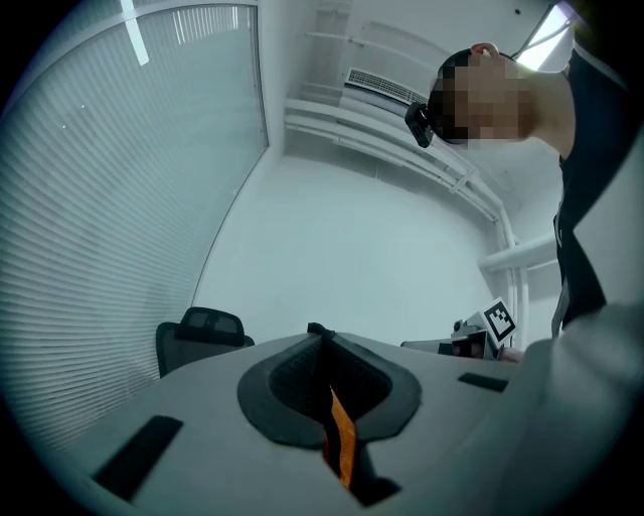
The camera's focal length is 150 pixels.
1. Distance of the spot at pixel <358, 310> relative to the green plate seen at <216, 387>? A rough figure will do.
Not in this picture.
2. Where in the image can you see a chair?
<199, 338>
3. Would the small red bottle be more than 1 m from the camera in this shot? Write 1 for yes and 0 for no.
Not found.
